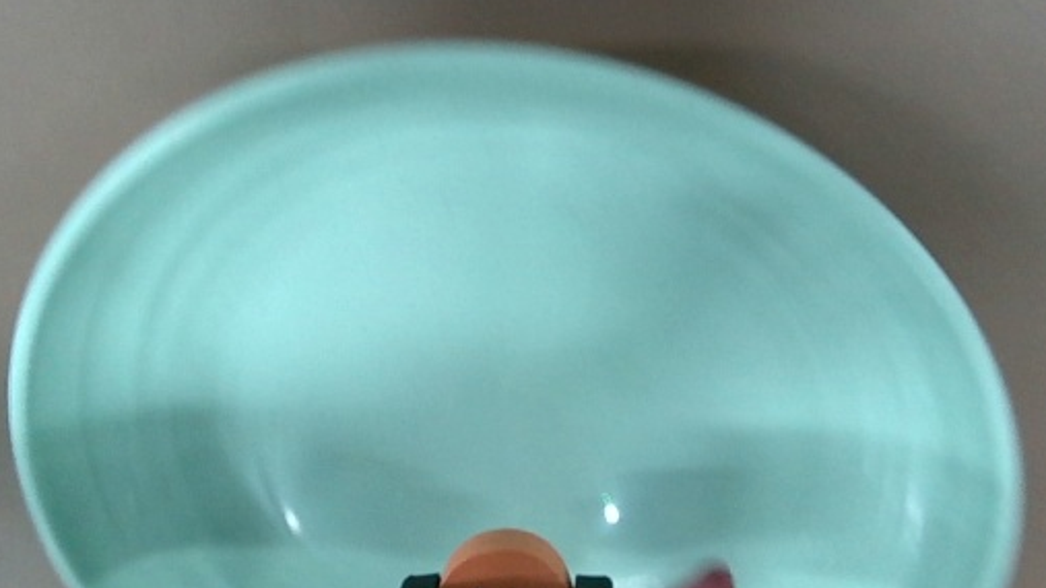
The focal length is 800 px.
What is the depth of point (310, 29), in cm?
13.9
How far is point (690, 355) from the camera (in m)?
0.16
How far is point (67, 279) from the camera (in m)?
0.14
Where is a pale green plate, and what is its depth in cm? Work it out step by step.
Position in the image: (405, 300)
Opposite edges: (14, 360), (1007, 406)
Size in pixels = sqrt((1007 - 14)^2 + (406 - 360)^2) = 994 px
True size ≈ 18.1 cm
Distance from the camera = focal length * true size / size in pixels = 800 * 18.1 / 994 = 14.6 cm
